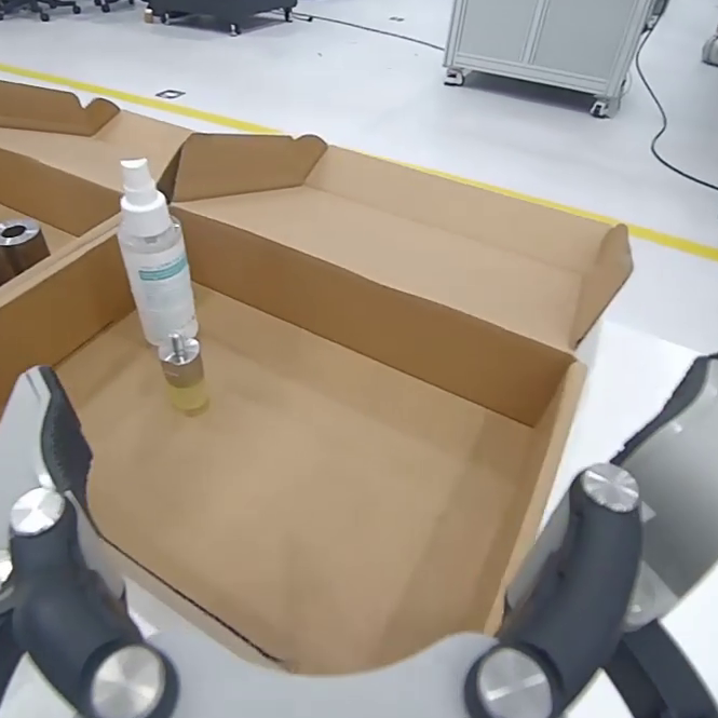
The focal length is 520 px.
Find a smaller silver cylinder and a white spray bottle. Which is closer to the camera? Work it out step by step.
Smaller silver cylinder: pixel (17, 243), depth ≈ 39.2 cm
White spray bottle: pixel (153, 259), depth ≈ 32.8 cm
Compare the depths: 32.8 < 39.2
Closer to the camera: white spray bottle
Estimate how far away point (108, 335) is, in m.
0.394
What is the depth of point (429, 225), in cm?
53.5
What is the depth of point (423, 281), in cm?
36.3
